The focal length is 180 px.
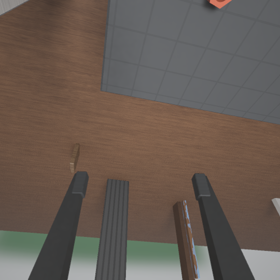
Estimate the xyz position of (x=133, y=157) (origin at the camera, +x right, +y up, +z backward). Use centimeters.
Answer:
(-6.3, -15.9, -161.8)

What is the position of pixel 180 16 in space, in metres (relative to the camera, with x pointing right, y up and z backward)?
(0.032, 0.099, -0.143)

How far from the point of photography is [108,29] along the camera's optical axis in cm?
14.8

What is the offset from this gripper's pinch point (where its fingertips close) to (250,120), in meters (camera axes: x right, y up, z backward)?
(0.783, 0.163, -1.175)

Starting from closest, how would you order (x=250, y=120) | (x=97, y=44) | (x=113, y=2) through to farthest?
(x=113, y=2)
(x=97, y=44)
(x=250, y=120)

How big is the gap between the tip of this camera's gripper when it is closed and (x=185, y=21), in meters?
0.128

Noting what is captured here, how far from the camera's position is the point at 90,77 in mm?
1020

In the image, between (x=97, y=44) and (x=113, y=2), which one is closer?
(x=113, y=2)

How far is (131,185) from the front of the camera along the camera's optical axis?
2024 millimetres

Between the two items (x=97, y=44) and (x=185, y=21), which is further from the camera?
(x=97, y=44)

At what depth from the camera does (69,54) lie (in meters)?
0.920

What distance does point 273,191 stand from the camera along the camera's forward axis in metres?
2.131

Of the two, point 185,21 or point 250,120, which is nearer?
point 185,21

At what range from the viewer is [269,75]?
18.3cm

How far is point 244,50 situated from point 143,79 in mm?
94

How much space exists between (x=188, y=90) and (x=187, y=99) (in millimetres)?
12

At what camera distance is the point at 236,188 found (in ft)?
6.830

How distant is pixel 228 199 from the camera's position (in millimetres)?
2318

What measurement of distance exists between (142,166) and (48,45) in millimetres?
1237

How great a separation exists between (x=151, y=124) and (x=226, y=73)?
1131 millimetres

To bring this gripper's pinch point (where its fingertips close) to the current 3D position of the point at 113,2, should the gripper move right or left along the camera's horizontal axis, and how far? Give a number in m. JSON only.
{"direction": "left", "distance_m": 0.020}

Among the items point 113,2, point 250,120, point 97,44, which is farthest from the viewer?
point 250,120

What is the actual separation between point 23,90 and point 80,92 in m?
0.353

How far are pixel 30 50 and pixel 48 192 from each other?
1.799 metres

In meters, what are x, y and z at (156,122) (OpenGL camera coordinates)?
(0.116, 0.131, -1.296)

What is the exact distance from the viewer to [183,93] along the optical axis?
0.646 ft
